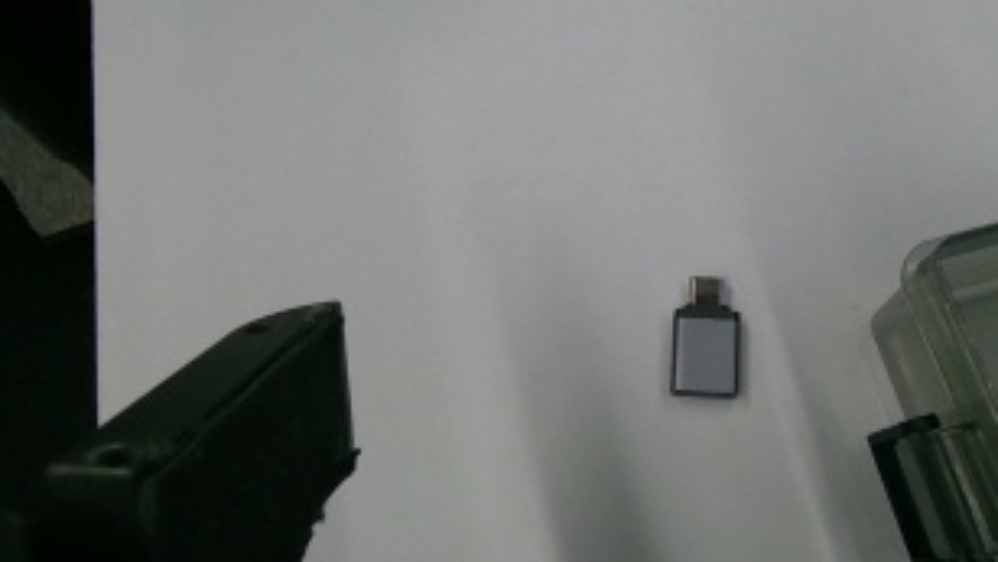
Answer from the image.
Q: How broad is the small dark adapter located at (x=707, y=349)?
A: around 0.5 inches
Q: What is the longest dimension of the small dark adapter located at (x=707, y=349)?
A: around 1.0 inches
